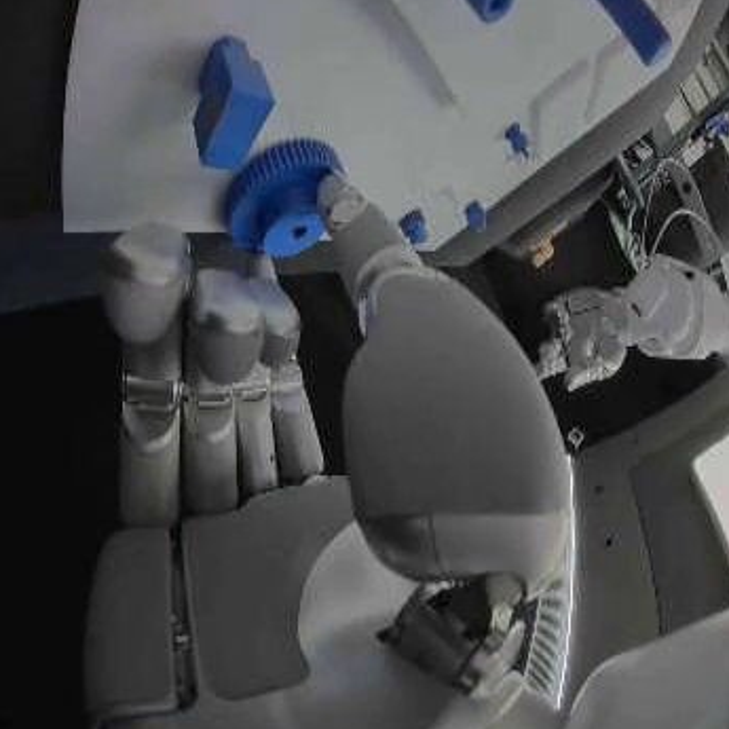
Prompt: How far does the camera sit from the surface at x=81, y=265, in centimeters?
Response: 9.2 cm

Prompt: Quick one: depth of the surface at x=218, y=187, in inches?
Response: 4.0 in

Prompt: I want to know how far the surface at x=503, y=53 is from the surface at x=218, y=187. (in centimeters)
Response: 14.1 cm

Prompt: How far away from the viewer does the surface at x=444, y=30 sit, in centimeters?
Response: 6.8 cm

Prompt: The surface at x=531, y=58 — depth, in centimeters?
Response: 10.1 cm

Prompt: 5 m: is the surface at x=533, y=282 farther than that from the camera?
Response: nope

